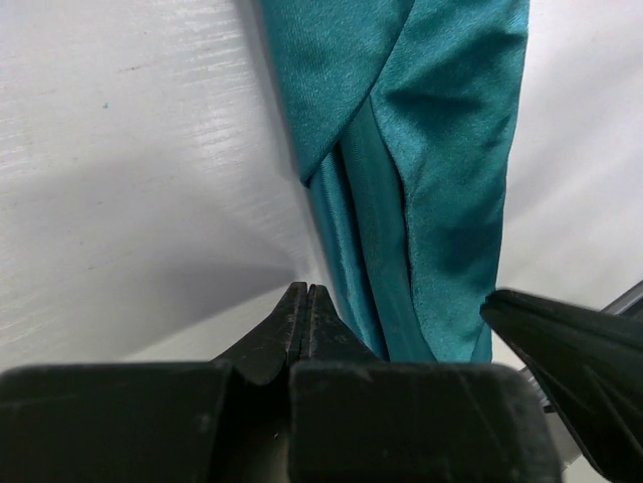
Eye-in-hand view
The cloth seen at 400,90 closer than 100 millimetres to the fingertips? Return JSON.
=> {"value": true}
